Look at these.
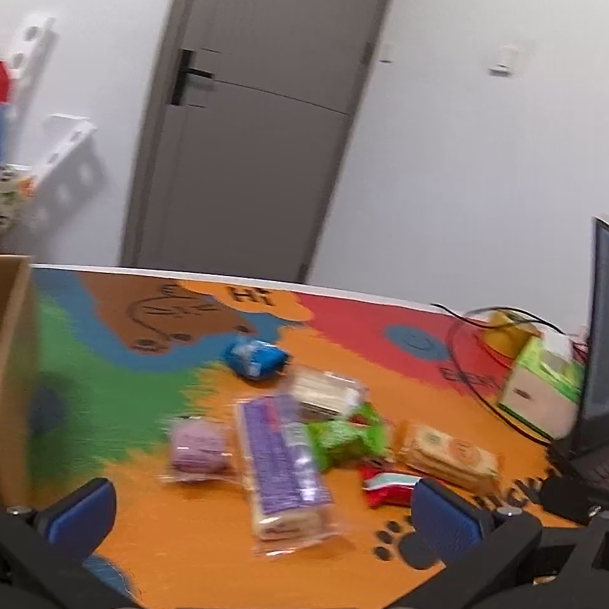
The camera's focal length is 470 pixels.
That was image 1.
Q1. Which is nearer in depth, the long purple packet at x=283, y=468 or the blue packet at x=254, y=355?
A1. the long purple packet

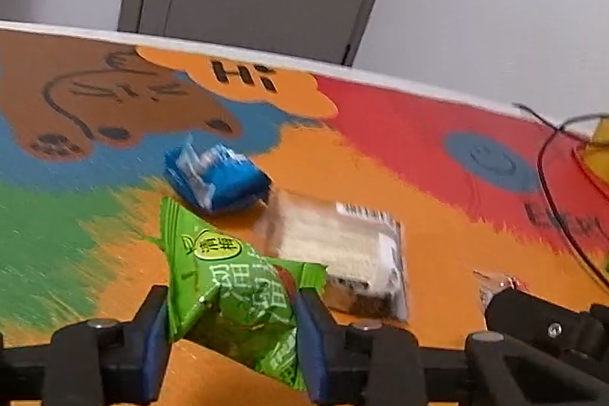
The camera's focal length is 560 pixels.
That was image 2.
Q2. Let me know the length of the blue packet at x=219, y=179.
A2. 2.1 inches

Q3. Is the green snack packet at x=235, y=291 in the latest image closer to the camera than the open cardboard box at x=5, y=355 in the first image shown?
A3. yes

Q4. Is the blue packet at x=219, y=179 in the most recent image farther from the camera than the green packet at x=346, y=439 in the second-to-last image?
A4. no

